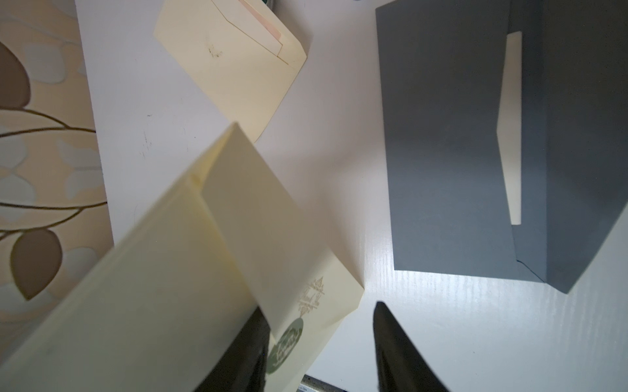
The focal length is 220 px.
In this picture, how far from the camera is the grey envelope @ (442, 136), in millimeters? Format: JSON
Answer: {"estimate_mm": 184}
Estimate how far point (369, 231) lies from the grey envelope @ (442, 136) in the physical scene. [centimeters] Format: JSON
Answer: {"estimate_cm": 10.2}
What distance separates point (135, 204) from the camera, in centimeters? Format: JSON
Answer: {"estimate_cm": 38.7}
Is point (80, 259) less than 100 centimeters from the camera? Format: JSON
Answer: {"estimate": true}
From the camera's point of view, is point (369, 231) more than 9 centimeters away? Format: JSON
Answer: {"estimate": true}
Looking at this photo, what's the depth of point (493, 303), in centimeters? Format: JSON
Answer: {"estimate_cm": 18.4}
